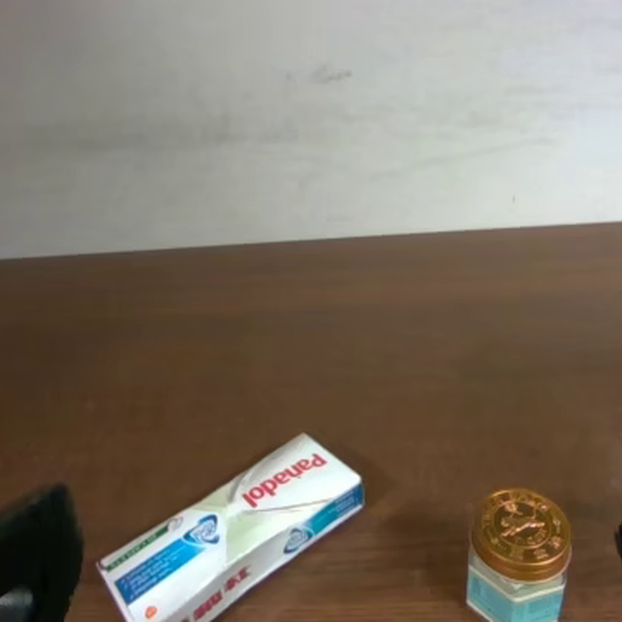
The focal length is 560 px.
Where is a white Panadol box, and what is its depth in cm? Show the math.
Position in the image: (199, 560)
Opposite edges: (209, 494), (261, 577)
Size in the image = √((261 − 209)² + (577 − 494)²) = 98 px
True size ≈ 4.7 cm
Distance from the camera = focal length × true size / size in the image = 560 × 4.7 / 98 = 26.9 cm
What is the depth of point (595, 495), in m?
0.304
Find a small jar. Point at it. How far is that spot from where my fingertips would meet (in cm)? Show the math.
Where the fingertips would meet: at (351, 511), depth ≈ 9.5 cm
Small jar: at (520, 538), depth ≈ 22.4 cm
Forward = object depth − fingertip depth = 22.4 − 9.5 = 12.9 cm
Right of the fingertips ≈ 6.7 cm
Down from the fingertips ≈ 5.7 cm
Straight-line distance = √(forward² + right² + down²) = √(12.9² + 6.7² + 5.7²) = 15.6 cm
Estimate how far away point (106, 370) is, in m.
0.438
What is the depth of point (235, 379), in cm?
41.7
